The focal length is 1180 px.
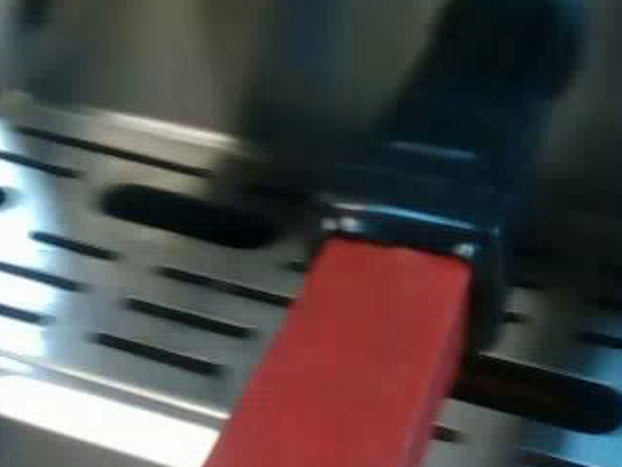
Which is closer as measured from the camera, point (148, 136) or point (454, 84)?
point (454, 84)

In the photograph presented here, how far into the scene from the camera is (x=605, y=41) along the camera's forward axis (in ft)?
1.003

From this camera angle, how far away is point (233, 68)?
358 mm

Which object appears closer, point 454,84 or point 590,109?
point 454,84

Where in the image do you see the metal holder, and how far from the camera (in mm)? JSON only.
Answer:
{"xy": [338, 415], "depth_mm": 126}

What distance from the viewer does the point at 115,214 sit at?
343mm

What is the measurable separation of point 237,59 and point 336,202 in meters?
0.212

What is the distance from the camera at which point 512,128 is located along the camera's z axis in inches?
6.49

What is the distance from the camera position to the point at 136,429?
0.268 metres

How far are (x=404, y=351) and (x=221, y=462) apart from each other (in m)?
0.026

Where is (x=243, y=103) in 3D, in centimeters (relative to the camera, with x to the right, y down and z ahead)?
(-2.0, -3.9, 36.3)

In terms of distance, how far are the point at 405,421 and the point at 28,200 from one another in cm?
24.0

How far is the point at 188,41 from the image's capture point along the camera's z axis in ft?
1.183

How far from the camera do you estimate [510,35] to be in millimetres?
188

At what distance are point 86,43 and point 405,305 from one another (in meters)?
0.259

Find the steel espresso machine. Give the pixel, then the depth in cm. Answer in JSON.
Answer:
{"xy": [37, 301], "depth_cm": 30.5}

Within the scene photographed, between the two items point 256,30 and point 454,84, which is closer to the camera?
point 454,84

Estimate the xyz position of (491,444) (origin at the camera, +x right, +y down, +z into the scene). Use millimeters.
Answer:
(39, 46, 255)

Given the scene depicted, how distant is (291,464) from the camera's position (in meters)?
0.120
